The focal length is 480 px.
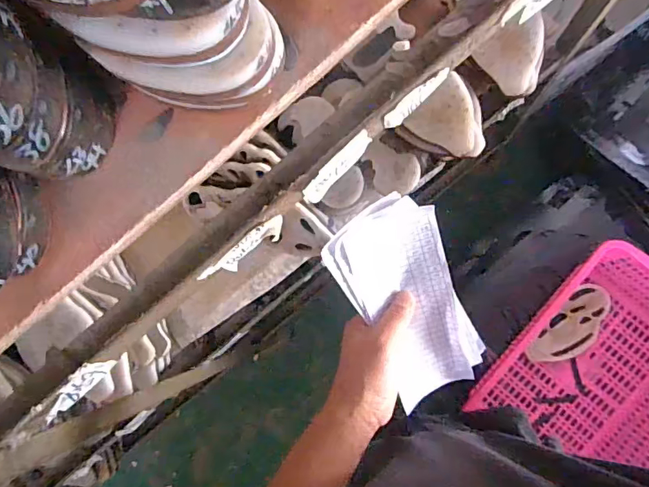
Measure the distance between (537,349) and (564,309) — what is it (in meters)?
0.112

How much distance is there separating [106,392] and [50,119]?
0.443 metres

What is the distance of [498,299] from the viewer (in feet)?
3.991

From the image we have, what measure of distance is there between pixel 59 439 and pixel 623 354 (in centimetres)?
113.6

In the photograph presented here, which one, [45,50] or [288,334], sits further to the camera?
[288,334]

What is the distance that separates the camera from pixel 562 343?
1091 mm

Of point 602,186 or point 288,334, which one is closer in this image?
point 602,186

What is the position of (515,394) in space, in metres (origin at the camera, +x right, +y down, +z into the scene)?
(0.443, 0.351, 1.109)

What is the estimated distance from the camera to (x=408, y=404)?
1.623ft

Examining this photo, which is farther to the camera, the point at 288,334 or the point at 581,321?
the point at 288,334

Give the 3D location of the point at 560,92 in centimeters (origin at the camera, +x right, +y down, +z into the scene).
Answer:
(56.2, -35.9, 113.6)

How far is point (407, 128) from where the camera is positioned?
738mm

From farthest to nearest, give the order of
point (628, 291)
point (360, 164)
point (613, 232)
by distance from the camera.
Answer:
point (613, 232), point (628, 291), point (360, 164)

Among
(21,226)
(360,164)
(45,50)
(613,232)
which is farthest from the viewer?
(613,232)

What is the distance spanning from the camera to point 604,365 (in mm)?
1097

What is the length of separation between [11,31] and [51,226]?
0.548ft

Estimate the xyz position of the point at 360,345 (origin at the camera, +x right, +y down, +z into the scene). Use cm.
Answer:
(3.4, 9.6, 44.8)

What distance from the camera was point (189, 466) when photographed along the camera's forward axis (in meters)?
1.545

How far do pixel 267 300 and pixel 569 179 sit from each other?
81.3 cm

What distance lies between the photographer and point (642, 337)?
108.8 centimetres

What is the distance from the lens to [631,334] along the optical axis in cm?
109.0

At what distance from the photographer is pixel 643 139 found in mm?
1066

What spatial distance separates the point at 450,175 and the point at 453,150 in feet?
1.718
